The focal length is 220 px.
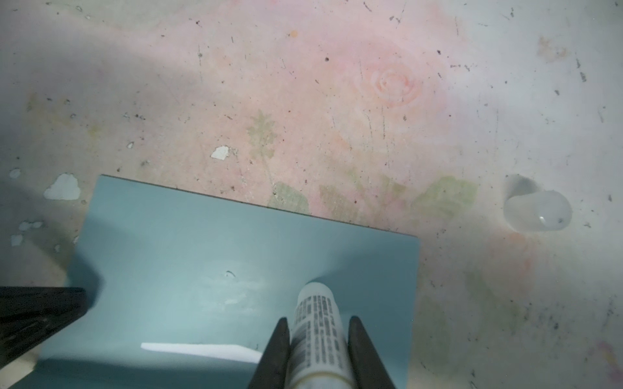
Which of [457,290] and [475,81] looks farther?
[475,81]

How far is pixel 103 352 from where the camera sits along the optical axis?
12.9 centimetres

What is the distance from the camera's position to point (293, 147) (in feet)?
0.52

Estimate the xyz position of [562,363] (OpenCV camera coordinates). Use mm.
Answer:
(173, 105, 153)

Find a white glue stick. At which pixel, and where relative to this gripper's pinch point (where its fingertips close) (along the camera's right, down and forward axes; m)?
[316, 313], offset (0.001, -0.007, -0.001)

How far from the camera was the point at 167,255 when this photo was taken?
14.1cm

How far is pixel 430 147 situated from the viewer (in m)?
0.17

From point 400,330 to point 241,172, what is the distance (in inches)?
5.76

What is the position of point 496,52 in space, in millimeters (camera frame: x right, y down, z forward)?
(154, -122, 188)

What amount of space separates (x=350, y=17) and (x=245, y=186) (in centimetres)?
15.6

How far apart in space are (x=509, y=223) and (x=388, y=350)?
126mm

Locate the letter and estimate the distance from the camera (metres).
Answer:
(202, 350), 0.134 metres

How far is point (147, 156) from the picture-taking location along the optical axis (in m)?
0.15

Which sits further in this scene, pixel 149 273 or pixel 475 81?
pixel 475 81

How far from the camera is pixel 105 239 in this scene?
0.456 feet

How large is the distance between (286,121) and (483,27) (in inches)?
7.50

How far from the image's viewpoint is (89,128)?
149 mm

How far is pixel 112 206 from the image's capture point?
5.61 inches

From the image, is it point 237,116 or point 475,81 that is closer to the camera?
point 237,116
